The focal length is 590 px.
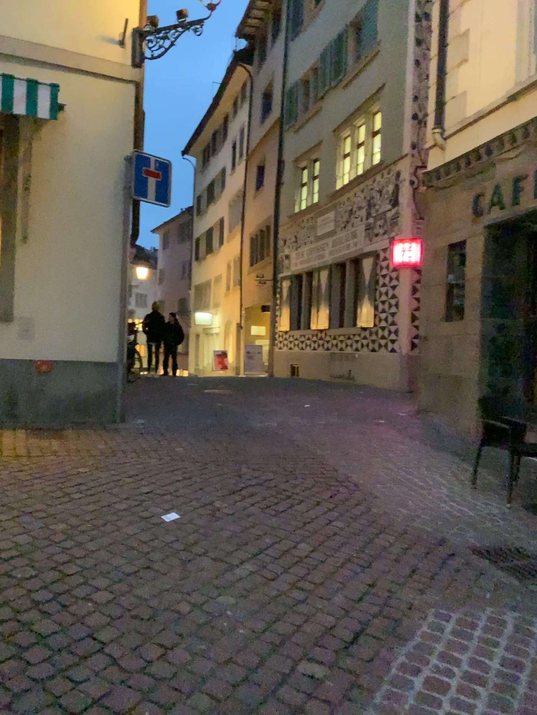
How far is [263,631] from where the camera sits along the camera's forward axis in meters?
2.57

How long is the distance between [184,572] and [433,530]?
186 cm

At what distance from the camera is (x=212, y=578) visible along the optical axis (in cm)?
300

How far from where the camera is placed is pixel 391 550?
362 cm

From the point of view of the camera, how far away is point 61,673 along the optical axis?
214 cm

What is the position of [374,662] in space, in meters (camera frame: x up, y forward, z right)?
(-1.27, 2.41, 0.44)

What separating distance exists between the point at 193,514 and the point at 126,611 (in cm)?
129

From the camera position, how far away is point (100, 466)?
472 cm

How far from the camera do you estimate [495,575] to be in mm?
3406

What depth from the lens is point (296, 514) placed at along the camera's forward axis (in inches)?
161

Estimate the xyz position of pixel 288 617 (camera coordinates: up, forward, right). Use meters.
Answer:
(-1.22, 2.70, 0.09)

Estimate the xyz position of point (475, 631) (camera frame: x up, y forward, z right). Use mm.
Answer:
(-1290, 2717, 952)

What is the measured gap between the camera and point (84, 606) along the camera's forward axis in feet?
8.54

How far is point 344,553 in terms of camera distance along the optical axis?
137 inches
